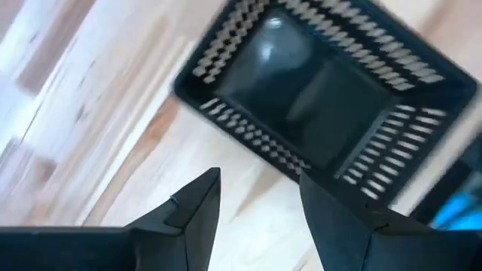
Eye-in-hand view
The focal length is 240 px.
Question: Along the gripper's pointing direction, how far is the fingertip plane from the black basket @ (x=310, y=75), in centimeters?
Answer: 11.0cm.

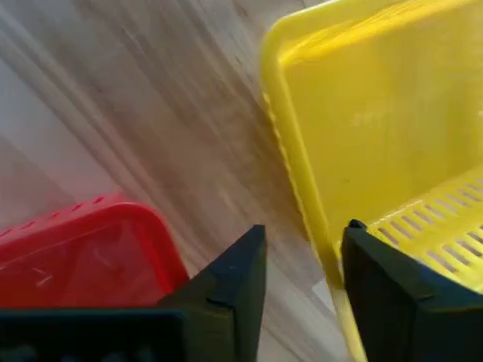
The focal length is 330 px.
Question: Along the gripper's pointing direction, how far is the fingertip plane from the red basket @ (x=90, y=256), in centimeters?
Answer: 1.1cm.

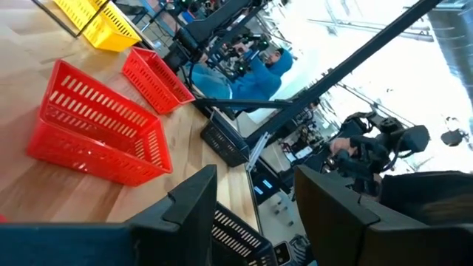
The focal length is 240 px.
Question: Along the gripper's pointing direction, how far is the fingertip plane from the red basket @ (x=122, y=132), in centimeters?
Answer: 24.2cm.

